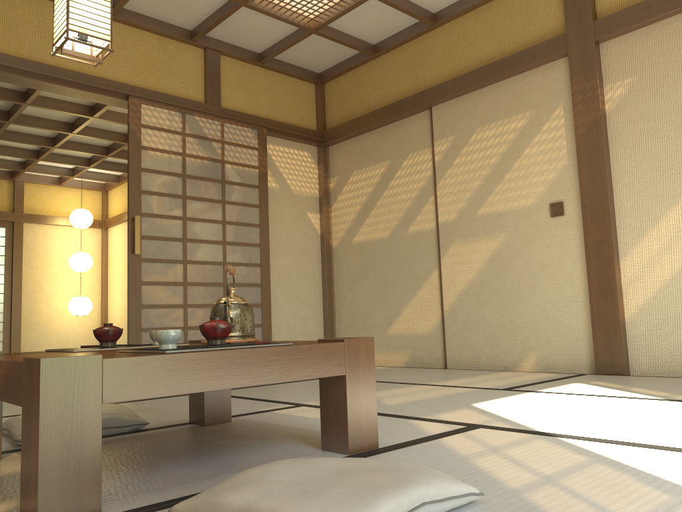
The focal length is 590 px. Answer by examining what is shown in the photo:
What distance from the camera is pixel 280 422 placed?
2.45 meters

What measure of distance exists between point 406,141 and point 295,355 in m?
3.94

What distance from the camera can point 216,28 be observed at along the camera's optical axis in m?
5.15

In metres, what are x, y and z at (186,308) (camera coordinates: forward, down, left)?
(4.80, 0.43, 1.26)

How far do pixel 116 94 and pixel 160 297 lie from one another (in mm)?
1634

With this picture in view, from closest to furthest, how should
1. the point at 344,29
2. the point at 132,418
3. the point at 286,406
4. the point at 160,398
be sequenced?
the point at 132,418 < the point at 286,406 < the point at 160,398 < the point at 344,29

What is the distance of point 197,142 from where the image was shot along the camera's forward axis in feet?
16.6

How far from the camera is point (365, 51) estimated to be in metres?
5.49

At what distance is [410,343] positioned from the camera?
5.19m

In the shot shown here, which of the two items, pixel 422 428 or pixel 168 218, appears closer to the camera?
pixel 422 428

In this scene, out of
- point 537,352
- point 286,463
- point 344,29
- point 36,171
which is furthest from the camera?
point 36,171

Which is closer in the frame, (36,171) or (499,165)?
(499,165)

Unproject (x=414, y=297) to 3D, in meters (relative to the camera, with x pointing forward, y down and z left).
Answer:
(5.18, 0.36, -0.65)

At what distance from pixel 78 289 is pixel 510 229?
8054 mm

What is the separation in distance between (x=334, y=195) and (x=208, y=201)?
146 cm

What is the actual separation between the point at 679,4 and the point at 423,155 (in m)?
2.17

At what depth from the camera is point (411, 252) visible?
17.2 feet

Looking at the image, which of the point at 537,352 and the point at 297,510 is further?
the point at 537,352

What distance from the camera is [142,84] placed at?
16.0 ft

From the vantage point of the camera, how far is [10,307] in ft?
30.6

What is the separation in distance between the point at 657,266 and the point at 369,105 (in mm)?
3008

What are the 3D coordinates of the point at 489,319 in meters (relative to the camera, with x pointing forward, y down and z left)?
(4.58, 0.49, -1.15)

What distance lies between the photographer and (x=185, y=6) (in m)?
4.78
